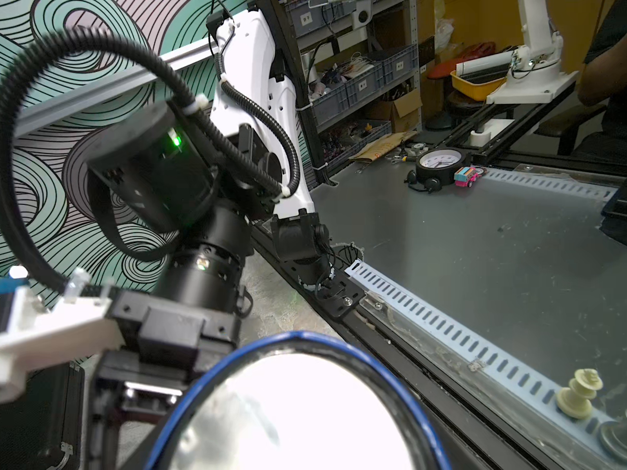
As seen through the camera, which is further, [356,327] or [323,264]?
[323,264]

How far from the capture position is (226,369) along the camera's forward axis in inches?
2.70

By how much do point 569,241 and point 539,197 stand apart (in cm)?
11.8

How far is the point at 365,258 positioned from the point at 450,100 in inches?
45.75

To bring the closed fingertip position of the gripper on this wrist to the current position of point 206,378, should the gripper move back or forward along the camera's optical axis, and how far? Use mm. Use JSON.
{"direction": "back", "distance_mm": 27}

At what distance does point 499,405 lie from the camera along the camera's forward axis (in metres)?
0.302

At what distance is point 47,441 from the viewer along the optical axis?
347 mm

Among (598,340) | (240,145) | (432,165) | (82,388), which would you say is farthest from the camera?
(432,165)

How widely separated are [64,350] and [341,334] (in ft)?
1.140

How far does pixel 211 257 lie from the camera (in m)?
0.184

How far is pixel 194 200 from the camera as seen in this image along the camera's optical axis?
0.586ft

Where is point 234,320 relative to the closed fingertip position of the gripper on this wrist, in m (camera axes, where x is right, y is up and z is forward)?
(-0.037, 0.009, 0.046)

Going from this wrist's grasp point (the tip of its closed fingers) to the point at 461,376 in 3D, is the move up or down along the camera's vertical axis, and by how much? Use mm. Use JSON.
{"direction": "down", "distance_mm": 110}

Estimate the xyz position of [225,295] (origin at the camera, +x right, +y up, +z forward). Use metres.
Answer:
(-0.062, -0.040, 0.179)

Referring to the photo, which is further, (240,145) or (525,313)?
(525,313)

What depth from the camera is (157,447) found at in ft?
0.190

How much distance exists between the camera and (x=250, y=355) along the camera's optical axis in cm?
7.2

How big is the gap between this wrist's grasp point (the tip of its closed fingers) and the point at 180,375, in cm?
8.0

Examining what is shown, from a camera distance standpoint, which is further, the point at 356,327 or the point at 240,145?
the point at 356,327

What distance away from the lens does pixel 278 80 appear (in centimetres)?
37.2

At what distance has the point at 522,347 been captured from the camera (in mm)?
339

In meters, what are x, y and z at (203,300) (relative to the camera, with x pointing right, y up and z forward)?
(-0.071, -0.040, 0.164)

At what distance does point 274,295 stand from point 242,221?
1.068ft

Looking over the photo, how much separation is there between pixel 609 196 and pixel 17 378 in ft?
2.474

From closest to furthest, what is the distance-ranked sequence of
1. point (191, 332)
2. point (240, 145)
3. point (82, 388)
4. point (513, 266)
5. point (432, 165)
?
point (191, 332) → point (240, 145) → point (513, 266) → point (82, 388) → point (432, 165)

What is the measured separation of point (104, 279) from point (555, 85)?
3.913 ft

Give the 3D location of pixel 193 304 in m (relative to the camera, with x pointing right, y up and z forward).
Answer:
(-0.075, -0.041, 0.159)
